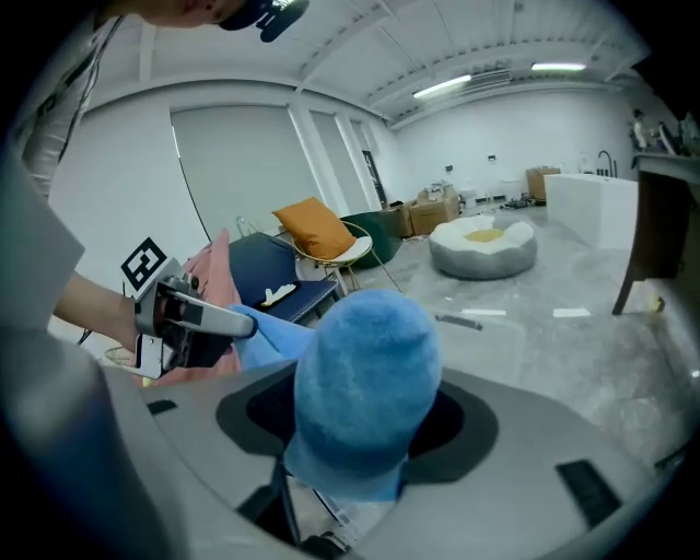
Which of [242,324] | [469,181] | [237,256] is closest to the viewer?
[242,324]

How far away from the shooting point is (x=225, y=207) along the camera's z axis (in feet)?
3.98

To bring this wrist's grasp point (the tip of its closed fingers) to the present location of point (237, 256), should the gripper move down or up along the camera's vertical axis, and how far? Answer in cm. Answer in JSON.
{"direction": "up", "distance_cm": 19.4}

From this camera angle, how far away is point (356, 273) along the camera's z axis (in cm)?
195.4

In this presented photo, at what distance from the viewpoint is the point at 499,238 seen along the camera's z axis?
96.0cm

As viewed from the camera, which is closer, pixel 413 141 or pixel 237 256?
pixel 237 256

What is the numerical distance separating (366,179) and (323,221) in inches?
83.77

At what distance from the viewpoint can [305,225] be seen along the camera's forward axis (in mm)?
1004

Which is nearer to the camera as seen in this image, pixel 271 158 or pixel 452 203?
pixel 271 158

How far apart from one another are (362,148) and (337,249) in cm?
305.2

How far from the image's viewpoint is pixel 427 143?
10.452 ft

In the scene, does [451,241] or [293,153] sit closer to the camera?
[451,241]

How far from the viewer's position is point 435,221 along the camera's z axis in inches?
84.76

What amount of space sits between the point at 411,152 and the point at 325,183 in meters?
3.08

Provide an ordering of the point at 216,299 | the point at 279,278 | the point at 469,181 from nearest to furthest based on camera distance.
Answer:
the point at 216,299
the point at 279,278
the point at 469,181

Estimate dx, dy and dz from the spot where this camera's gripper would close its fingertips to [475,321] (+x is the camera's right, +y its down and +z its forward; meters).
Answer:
(0.399, 0.075, 0.357)

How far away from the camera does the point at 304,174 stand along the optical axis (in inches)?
73.94

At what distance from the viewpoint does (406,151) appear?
3.52 m

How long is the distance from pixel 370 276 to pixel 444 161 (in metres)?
3.85

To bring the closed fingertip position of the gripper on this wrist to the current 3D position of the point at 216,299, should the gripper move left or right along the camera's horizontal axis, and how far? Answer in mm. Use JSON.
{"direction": "left", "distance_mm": 410}

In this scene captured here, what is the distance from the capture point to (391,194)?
3261 millimetres

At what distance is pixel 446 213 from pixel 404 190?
197.3 cm

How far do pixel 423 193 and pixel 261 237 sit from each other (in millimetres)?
2585

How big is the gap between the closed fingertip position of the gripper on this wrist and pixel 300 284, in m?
0.87

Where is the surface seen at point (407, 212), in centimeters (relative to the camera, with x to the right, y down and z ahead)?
(79.3, -105.0, 233.3)

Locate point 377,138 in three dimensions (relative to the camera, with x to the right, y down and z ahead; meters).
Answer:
(0.489, -3.084, 2.868)

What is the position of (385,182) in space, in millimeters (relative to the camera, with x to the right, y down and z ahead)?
(651, -2136, 3185)
